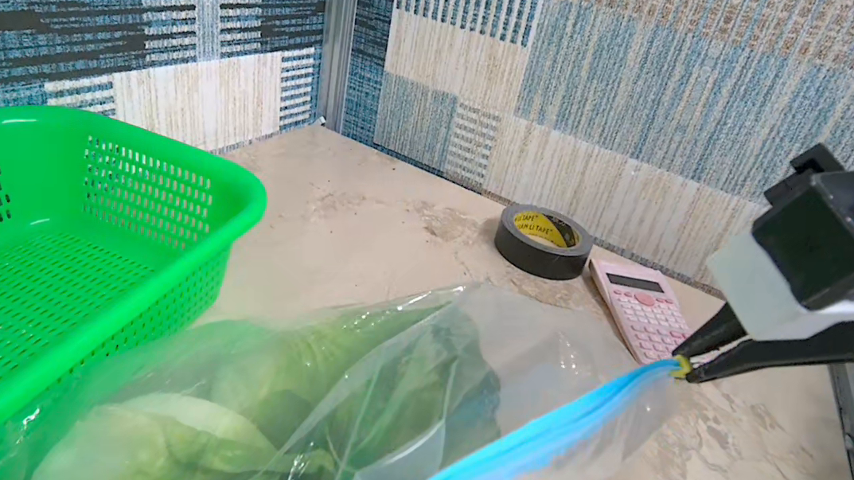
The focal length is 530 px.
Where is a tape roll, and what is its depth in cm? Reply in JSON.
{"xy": [559, 260], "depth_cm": 57.0}
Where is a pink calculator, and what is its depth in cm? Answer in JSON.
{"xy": [639, 293], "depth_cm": 56.3}
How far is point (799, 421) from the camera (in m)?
0.462
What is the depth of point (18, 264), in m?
0.428
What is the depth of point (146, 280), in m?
0.298
